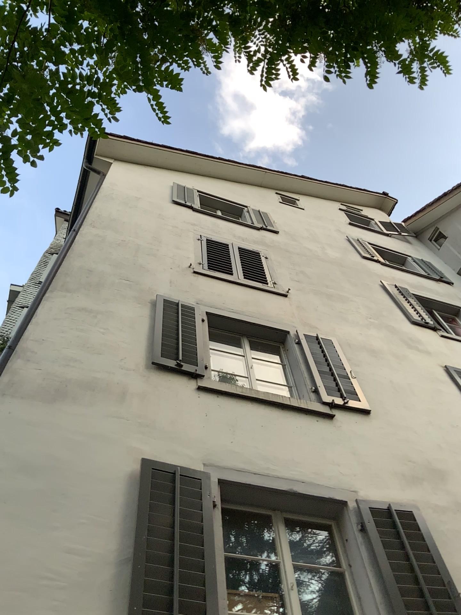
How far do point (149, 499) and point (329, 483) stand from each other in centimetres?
155

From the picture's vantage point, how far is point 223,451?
4.17 m

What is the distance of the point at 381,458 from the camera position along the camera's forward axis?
186 inches

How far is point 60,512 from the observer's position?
10.7 feet

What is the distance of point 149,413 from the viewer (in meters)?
4.27

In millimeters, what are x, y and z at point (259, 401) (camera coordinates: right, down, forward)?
(267, 907, 4910)

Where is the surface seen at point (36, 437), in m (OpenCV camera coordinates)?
(-1.40, 0.94, 3.69)

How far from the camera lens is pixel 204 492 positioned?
3654 millimetres

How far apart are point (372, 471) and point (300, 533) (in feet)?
2.82

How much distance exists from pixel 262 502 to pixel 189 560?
3.16ft

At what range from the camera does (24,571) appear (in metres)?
2.88

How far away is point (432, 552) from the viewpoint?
3.92 metres

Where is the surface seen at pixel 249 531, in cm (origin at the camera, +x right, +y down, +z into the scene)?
(15, 178, 408)

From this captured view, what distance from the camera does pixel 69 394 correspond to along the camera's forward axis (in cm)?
416

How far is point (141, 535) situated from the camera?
10.7 feet
